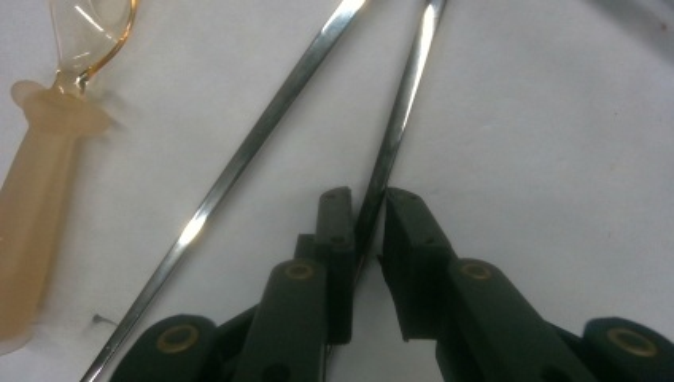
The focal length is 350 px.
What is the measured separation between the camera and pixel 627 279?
11.3 cm

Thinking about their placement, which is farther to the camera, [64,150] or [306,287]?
[64,150]

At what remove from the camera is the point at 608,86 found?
0.349 ft

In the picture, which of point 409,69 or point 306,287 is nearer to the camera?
point 306,287

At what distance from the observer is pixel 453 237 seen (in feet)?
0.367

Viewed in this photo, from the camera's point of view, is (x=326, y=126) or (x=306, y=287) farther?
(x=326, y=126)

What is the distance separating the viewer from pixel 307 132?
0.109 metres

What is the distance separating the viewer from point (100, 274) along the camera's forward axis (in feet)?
0.373

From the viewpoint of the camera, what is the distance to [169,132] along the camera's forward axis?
0.109 meters

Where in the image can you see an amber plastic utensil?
(38, 198)

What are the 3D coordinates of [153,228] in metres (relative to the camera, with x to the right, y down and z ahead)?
(-0.060, 0.012, 0.112)

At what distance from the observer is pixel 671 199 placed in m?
0.110

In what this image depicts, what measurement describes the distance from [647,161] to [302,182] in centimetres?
11.0

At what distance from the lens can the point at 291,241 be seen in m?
0.112

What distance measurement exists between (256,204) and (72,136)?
57 mm

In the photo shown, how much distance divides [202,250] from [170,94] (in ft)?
0.166

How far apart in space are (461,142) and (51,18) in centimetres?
13.1

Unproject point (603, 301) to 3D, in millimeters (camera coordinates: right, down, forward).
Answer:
(89, 37, 114)
